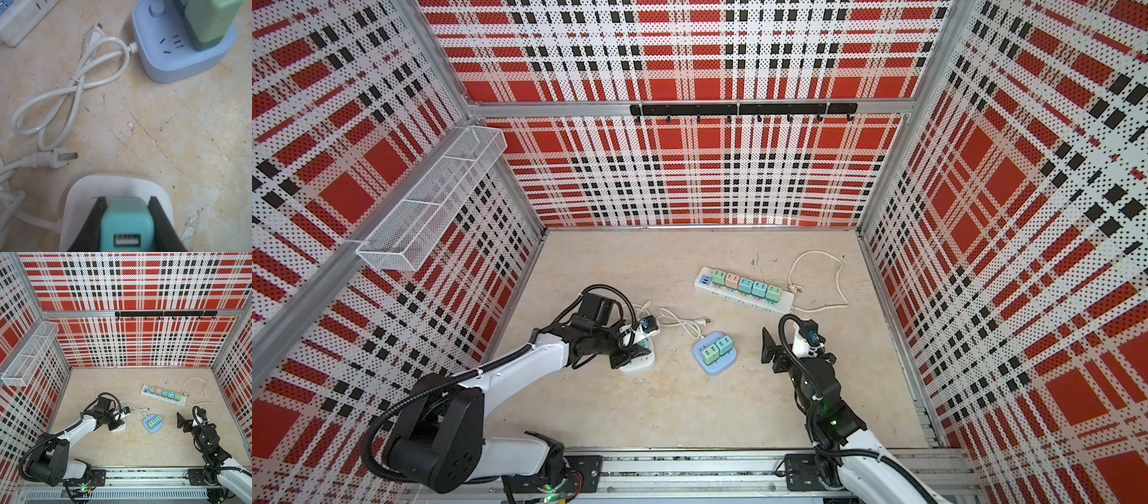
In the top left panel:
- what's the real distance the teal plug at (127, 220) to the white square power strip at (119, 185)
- 6.1 cm.
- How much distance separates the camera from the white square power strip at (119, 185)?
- 12.6 cm.
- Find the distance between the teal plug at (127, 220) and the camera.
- 6.6 cm.
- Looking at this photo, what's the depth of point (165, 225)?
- 6.9 cm.
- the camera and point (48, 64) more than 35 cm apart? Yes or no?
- No.
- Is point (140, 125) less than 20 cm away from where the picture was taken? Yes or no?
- Yes.
